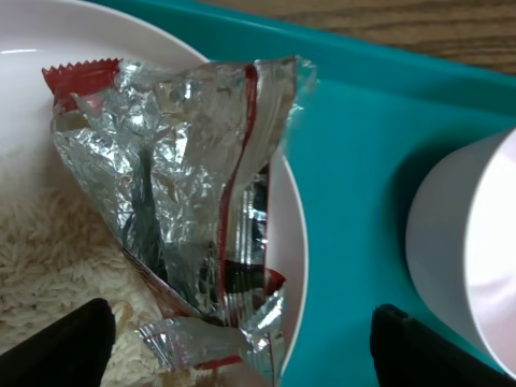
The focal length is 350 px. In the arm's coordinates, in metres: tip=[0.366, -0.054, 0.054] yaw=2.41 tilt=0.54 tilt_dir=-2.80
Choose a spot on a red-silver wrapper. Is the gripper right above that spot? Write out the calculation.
Red-silver wrapper: at (170, 134)
Spot straight below the gripper: (239, 316)
Offset right in the image ≈ -0.018 m
Offset up in the image ≈ 0.053 m
Image right, in the arm's axes = (cos(yaw), sin(yaw)) = (cos(2.41), sin(2.41)) = (-0.744, 0.668)
Image up, in the arm's axes = (-sin(yaw), cos(yaw)) = (-0.668, -0.744)
Move = offset right × image right + offset up × image up = -0.018 × (-0.744, 0.668) + 0.053 × (-0.668, -0.744) = (-0.022, -0.051) m
Goal = tip + move = (0.366, -0.054) + (-0.022, -0.051) = (0.344, -0.105) m
Length of the move = √((-0.022)² + (-0.051)²) = 0.056 m
Lined up (within 0.02 m)? 0.056 ≥ 0.02, so no
